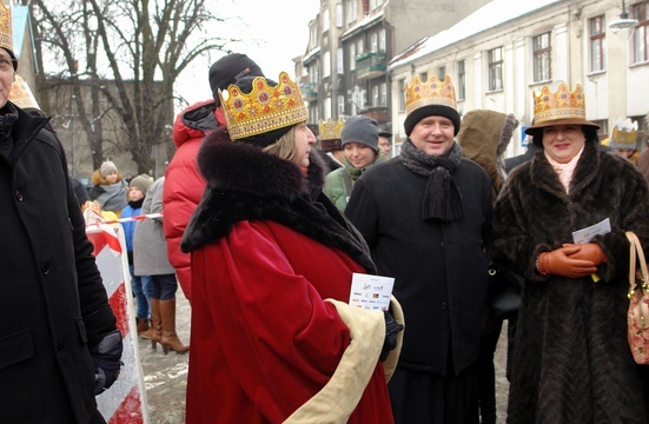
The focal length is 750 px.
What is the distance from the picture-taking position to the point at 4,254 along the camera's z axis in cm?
226

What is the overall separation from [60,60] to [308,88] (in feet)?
97.2

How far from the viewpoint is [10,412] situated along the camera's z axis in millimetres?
2225

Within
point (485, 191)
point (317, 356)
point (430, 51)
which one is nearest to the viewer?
point (317, 356)

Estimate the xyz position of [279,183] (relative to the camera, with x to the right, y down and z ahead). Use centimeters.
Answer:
(-14, -9, 240)

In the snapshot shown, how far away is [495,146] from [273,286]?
10.7ft

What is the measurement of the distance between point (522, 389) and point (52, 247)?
2.34m

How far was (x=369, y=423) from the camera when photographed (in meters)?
2.42

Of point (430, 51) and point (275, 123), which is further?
point (430, 51)

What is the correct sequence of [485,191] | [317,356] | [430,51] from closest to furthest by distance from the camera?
1. [317,356]
2. [485,191]
3. [430,51]

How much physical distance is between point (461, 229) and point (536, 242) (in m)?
0.37

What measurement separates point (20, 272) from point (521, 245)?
2310mm

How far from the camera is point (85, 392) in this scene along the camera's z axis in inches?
96.6

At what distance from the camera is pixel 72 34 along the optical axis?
81.1 feet

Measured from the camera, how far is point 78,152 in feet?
155

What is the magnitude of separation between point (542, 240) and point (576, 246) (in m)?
0.20

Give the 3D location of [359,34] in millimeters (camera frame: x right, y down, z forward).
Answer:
(2069, -10357, 43959)

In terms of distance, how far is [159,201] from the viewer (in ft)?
26.4

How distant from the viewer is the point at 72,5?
23.7 metres

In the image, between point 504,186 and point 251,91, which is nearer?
point 251,91

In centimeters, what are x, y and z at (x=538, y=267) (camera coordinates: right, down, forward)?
(101, 26, 351)

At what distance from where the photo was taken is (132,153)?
2700 cm

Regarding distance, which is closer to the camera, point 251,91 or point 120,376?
point 251,91
